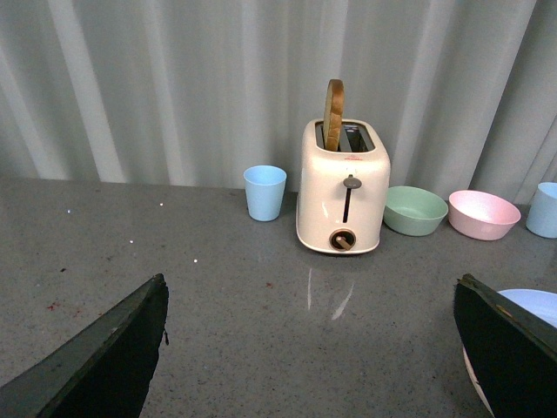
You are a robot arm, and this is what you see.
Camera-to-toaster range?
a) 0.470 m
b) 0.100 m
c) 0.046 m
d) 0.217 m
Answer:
a
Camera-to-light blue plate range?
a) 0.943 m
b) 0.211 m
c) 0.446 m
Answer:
c
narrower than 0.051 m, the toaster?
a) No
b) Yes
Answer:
a
